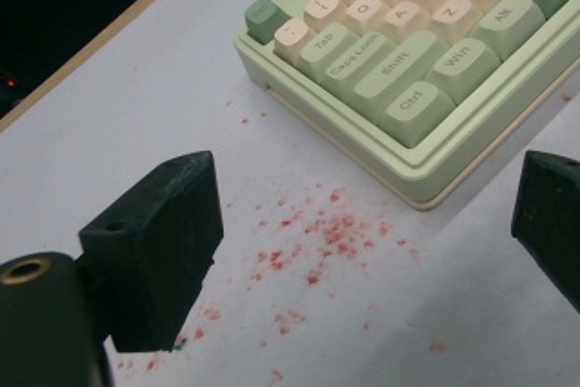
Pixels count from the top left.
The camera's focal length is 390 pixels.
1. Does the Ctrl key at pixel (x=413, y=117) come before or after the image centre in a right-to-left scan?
before
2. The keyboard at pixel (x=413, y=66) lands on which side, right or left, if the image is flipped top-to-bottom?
right
